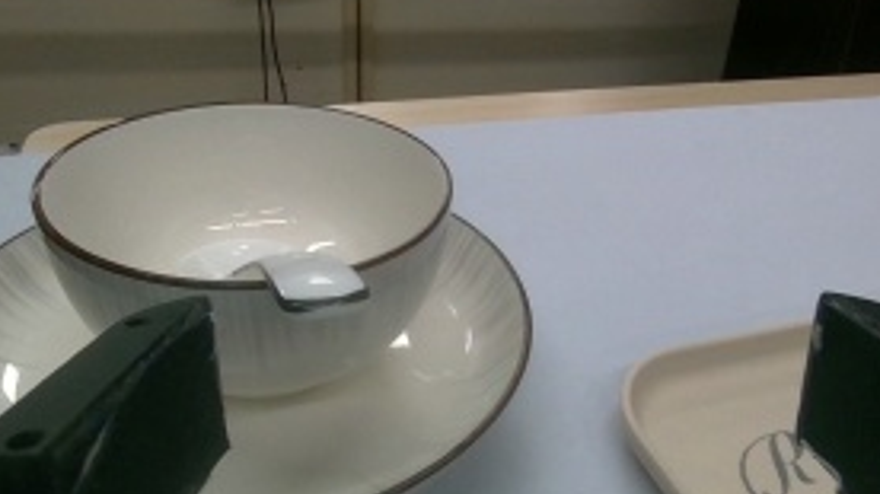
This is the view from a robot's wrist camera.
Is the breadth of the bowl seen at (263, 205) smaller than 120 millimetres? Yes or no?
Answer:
yes
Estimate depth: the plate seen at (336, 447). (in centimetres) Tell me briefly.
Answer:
Relative to the camera, the plate seen at (336, 447) sits at a depth of 20.5 centimetres.
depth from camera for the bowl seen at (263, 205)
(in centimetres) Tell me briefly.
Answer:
Seen from the camera, the bowl seen at (263, 205) lies at a depth of 24.5 centimetres.
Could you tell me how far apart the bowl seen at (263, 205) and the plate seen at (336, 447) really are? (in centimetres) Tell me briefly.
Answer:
From the bowl seen at (263, 205) to the plate seen at (336, 447) it is 9.2 centimetres.
